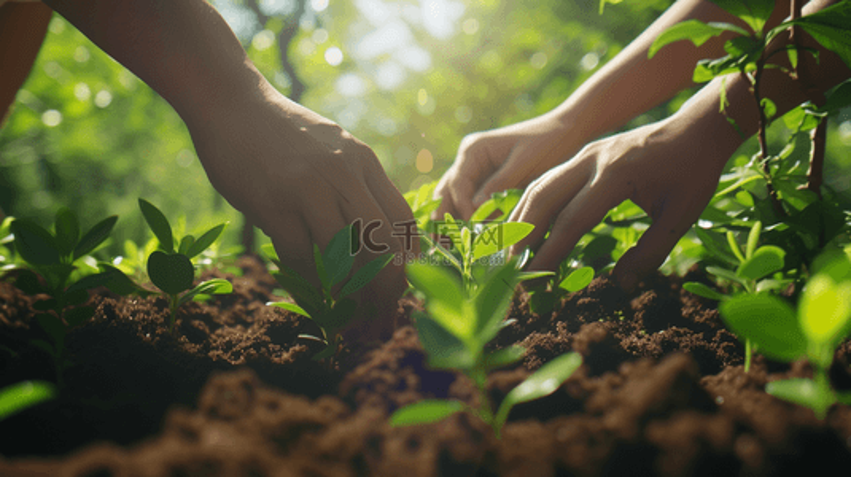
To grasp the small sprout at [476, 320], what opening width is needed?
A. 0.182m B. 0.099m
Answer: B.
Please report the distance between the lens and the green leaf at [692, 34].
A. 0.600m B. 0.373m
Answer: B.
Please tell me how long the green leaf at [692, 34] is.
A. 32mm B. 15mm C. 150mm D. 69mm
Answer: D.
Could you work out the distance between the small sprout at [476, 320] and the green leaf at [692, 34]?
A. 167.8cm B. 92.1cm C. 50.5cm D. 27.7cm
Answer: D.
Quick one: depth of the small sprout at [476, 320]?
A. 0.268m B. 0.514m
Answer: A.
